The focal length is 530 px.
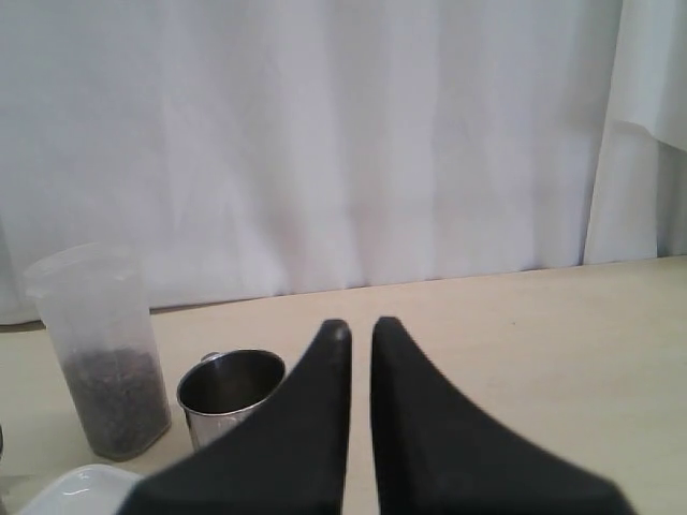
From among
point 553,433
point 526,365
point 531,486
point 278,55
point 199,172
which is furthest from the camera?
point 199,172

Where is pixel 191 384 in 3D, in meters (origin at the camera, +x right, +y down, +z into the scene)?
(-0.119, 0.116, 0.417)

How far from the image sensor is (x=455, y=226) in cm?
71.4

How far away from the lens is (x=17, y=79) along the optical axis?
2.050ft

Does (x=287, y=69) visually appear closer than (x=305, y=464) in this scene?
No

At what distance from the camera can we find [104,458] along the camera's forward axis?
0.46 metres

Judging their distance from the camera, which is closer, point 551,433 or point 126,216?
point 551,433

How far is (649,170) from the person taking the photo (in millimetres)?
696

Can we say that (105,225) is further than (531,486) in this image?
Yes

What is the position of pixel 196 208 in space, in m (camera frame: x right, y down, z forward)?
(-0.191, -0.038, 0.694)

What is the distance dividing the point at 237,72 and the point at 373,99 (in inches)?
6.49

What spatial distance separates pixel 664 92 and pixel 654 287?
0.24 metres

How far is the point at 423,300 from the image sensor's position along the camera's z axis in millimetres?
683

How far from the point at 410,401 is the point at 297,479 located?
2.8cm

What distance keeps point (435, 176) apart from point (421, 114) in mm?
83

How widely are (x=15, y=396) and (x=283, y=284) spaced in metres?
0.33

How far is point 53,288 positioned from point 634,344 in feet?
1.79

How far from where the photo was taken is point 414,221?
70.8cm

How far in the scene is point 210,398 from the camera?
0.43m

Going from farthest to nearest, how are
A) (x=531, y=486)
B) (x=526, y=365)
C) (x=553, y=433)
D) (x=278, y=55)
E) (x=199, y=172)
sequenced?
1. (x=199, y=172)
2. (x=278, y=55)
3. (x=526, y=365)
4. (x=553, y=433)
5. (x=531, y=486)

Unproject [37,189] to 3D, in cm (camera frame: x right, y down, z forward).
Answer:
(-38.5, -6.1, 67.3)

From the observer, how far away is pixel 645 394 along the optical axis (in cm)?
47.6

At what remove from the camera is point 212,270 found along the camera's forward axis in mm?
723
